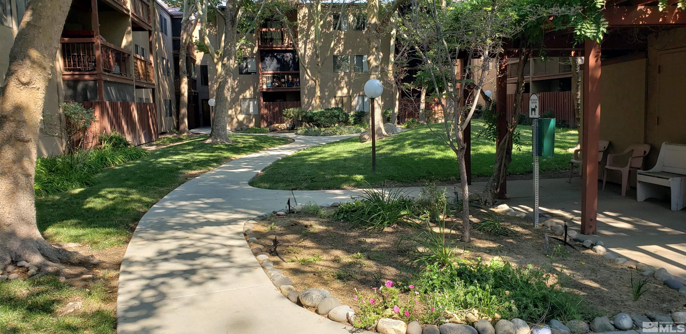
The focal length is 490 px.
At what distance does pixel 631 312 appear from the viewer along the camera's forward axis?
4.22 m

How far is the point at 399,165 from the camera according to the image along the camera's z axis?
1256cm

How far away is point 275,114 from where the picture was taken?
34.9m

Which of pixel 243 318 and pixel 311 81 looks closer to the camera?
pixel 243 318

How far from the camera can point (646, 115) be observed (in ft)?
30.6

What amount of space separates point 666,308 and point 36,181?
1080 centimetres

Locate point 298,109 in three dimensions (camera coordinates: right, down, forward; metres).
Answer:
(-3.02, -3.82, 32.69)

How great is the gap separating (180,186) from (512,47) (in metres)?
7.43

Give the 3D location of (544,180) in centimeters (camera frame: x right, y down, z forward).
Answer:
(457, 30, 1105)

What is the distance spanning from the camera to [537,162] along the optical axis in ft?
22.9

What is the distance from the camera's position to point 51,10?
18.3 feet

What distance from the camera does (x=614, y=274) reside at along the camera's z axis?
5164 millimetres

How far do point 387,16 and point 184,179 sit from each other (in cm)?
937

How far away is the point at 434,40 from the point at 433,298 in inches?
140

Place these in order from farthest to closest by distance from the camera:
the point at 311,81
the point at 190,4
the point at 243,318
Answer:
the point at 311,81 > the point at 190,4 > the point at 243,318

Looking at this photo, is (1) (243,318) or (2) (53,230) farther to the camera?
(2) (53,230)

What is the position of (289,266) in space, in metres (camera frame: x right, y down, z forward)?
(-0.62, 1.14, 5.62)

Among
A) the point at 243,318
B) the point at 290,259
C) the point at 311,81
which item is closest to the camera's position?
the point at 243,318

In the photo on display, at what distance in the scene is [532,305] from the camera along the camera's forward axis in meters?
4.19

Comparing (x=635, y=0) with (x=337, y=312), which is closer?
(x=337, y=312)

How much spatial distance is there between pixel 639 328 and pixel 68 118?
15.8 metres

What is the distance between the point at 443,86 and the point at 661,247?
360 cm

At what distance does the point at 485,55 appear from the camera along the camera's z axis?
626 cm
